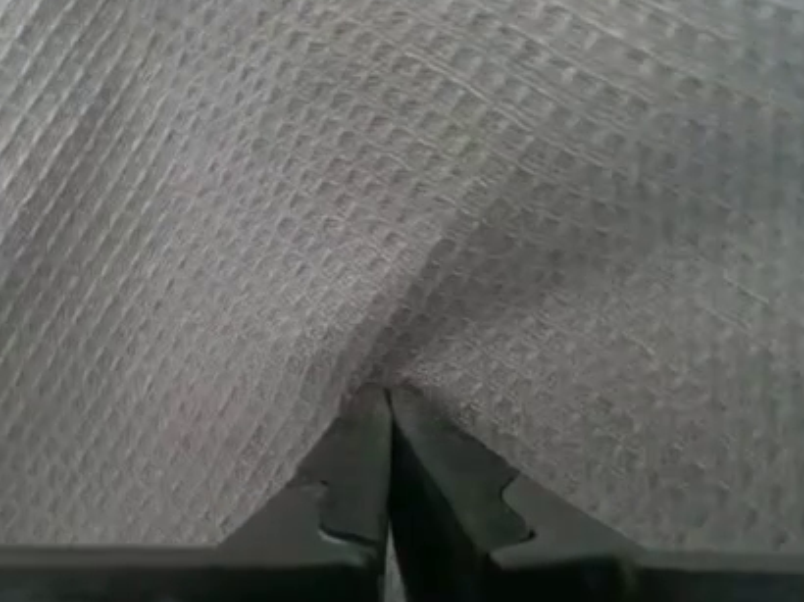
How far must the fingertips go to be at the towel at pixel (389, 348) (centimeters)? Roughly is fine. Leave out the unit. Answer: 1
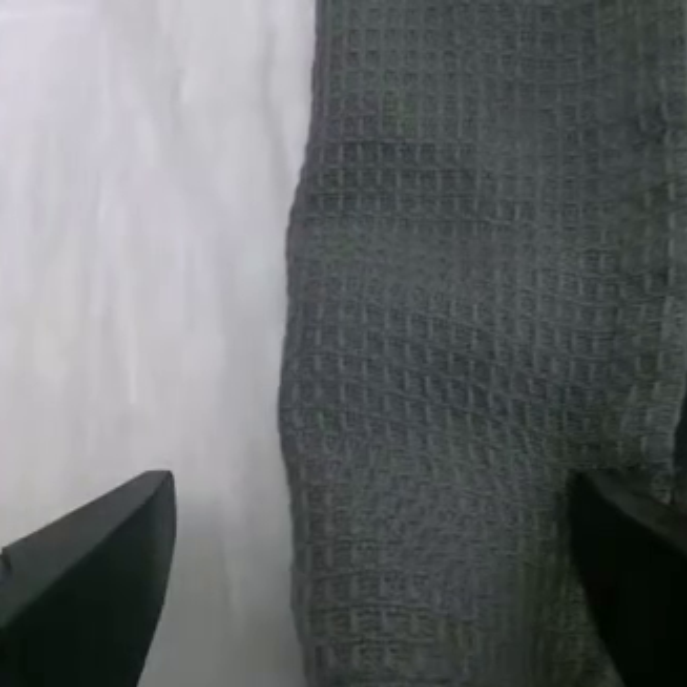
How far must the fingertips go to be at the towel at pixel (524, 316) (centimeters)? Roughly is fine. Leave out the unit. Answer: 4
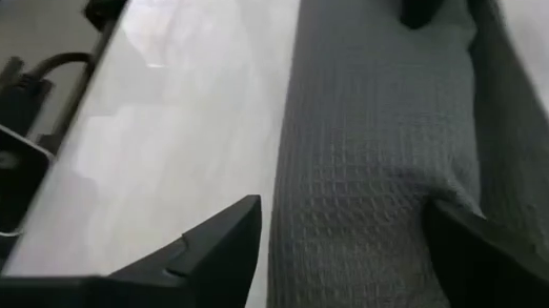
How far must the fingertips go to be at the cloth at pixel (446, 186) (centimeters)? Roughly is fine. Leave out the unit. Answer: 3
